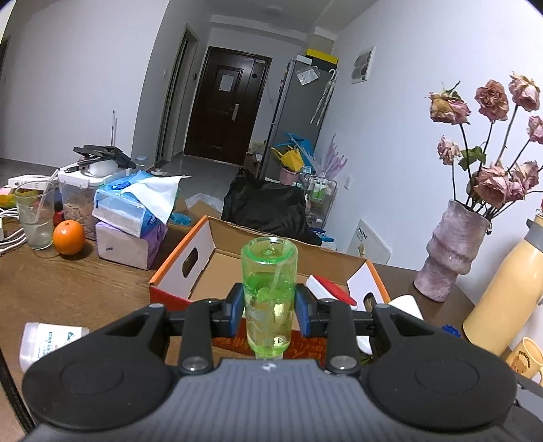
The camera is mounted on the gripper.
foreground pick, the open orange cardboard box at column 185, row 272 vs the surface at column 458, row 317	open orange cardboard box at column 185, row 272
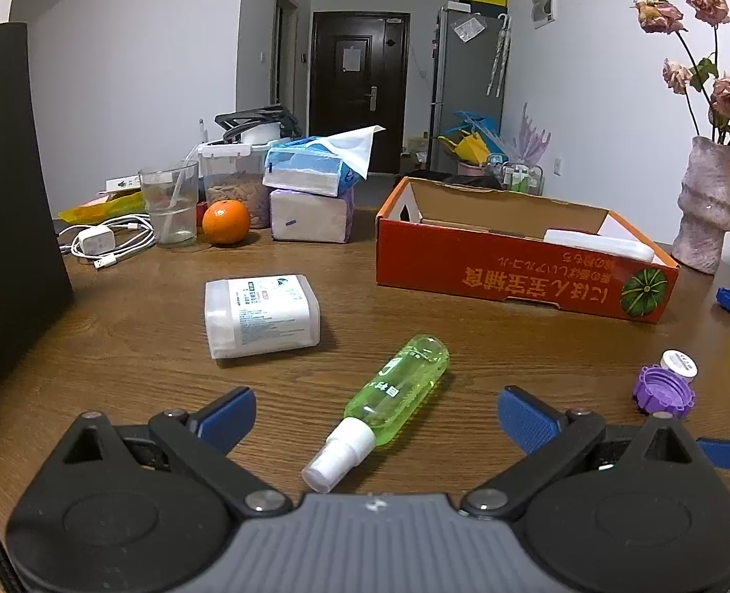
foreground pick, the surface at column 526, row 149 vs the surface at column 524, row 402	surface at column 524, row 402
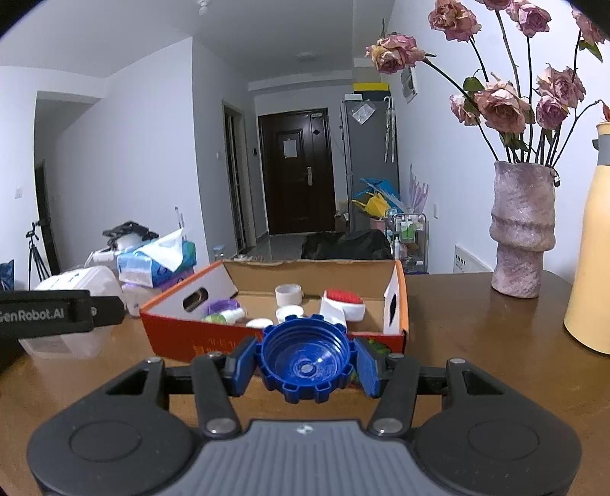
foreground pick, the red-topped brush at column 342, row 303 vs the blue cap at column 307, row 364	blue cap
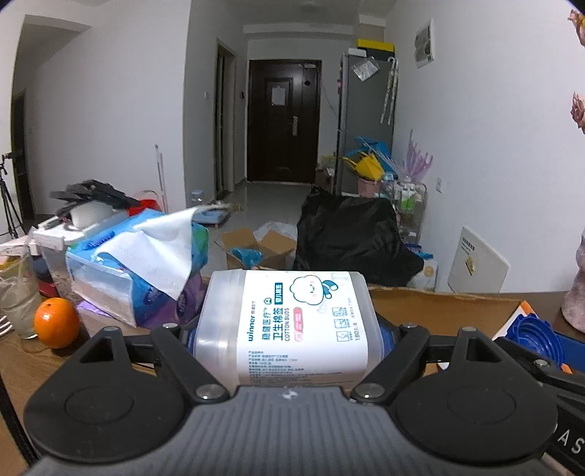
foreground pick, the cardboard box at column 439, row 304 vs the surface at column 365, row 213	cardboard box at column 439, row 304
